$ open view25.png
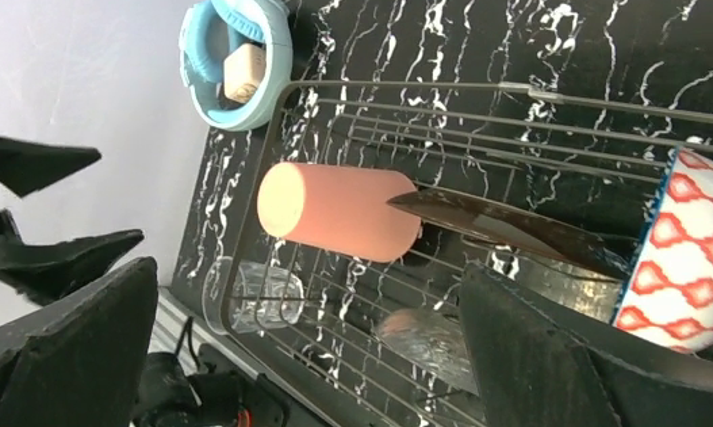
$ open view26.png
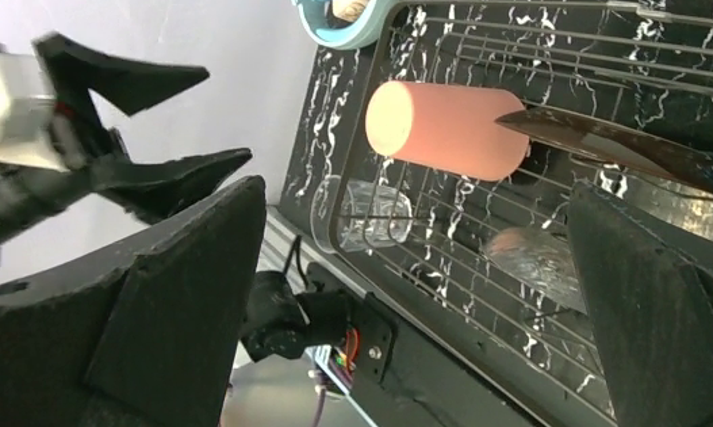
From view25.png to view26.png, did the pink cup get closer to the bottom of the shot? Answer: no
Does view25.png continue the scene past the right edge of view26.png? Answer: yes
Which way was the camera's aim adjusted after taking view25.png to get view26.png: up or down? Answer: down
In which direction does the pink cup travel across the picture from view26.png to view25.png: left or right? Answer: left
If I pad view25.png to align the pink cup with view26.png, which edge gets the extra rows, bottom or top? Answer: bottom
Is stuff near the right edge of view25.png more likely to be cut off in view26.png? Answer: yes
